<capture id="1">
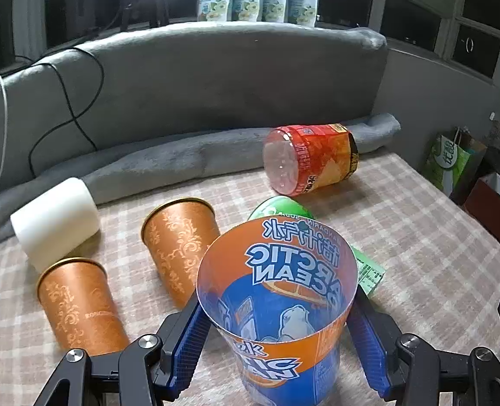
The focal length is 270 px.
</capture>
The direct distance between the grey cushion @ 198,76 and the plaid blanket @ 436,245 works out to 36cm.
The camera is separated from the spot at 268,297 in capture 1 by 13cm.
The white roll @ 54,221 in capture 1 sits 21cm from the camera.
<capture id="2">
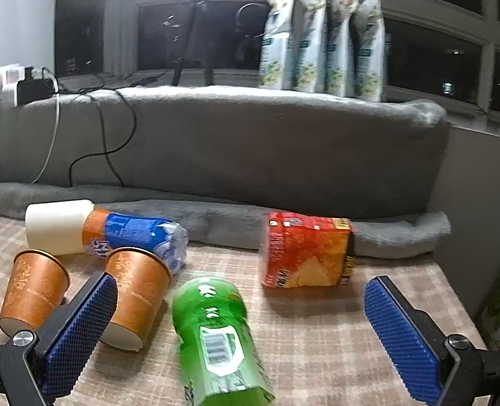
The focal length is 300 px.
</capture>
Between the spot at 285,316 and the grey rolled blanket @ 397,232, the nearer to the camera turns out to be the spot at 285,316.
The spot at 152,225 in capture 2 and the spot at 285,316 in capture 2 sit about 17cm from each other.
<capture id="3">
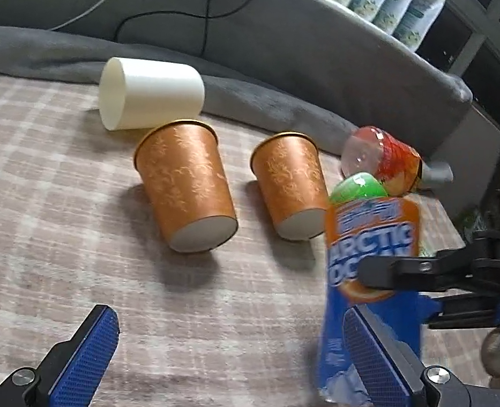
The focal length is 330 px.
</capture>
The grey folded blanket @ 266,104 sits 41cm from the camera.
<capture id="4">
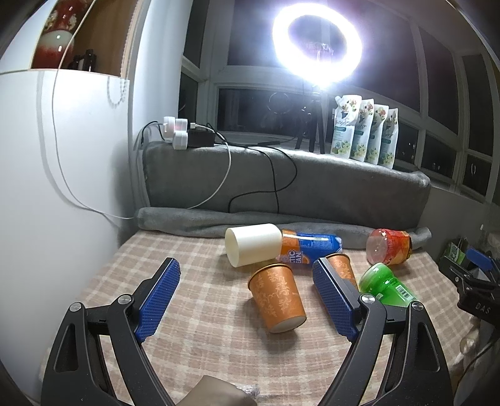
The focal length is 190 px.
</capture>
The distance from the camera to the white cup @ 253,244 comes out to 32cm.
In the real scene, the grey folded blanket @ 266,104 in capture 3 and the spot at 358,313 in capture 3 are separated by 35cm, point to point.
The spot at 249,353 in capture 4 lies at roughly 19cm from the camera.
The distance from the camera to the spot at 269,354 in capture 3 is 21cm.
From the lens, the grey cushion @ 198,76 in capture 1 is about 31cm away.
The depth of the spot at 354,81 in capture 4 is 90cm.
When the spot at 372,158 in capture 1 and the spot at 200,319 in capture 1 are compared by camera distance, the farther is the spot at 372,158 in capture 1.
